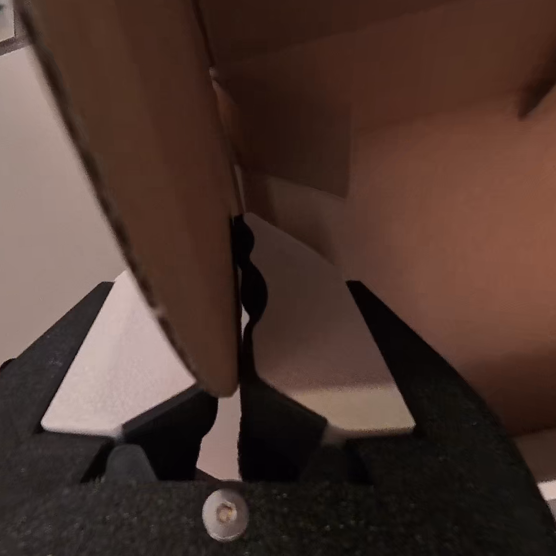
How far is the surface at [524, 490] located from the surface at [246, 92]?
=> 8.2 in
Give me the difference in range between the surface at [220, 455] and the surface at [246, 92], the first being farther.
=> 1.3 in
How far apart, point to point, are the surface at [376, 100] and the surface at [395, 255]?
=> 4.2 in
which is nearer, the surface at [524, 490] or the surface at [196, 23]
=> the surface at [524, 490]
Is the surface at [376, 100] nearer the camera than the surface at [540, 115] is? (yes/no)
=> yes
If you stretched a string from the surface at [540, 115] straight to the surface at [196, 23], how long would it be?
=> 10.8 in
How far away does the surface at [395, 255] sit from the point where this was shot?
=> 10.9 in
